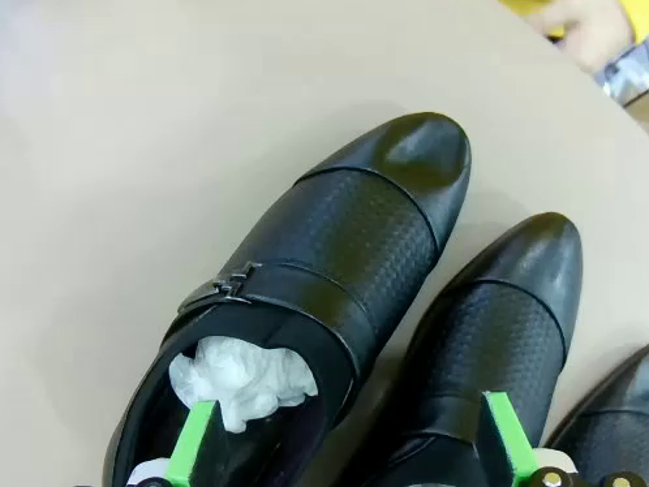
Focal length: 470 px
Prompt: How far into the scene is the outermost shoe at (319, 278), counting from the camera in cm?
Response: 19.1

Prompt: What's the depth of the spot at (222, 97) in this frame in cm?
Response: 27.9

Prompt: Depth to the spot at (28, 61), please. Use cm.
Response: 27.0

